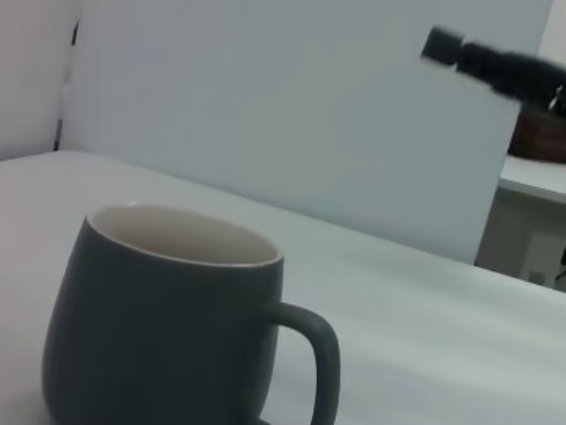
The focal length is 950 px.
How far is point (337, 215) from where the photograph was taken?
85.6 cm

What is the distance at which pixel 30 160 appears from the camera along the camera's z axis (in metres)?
0.84

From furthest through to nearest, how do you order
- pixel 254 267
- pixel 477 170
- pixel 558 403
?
pixel 477 170 → pixel 558 403 → pixel 254 267

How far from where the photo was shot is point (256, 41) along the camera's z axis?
0.85m

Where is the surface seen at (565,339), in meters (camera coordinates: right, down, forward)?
(0.201, 0.091, 0.671)

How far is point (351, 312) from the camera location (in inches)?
24.49

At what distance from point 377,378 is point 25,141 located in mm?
456

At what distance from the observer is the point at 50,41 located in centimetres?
84.9

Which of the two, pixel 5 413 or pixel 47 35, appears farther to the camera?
pixel 47 35

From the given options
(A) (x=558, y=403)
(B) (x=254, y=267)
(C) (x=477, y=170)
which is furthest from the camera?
(C) (x=477, y=170)

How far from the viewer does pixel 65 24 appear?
2.839 ft

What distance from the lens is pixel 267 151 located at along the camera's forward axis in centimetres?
86.3

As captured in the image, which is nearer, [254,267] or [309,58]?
[254,267]

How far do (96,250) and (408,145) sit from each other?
50.2 cm

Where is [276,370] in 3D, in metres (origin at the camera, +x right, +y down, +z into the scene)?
(-0.003, 0.083, 0.499)

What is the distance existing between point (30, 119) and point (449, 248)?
382mm

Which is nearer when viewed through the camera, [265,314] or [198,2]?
[265,314]

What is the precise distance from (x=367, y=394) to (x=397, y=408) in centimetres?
1.8

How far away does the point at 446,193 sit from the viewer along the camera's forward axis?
82.5 centimetres

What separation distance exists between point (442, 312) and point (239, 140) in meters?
0.29

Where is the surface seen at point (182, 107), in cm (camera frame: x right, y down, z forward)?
(-9.1, -9.6, 87.8)

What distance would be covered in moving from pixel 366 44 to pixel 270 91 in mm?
95

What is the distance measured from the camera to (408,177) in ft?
2.73
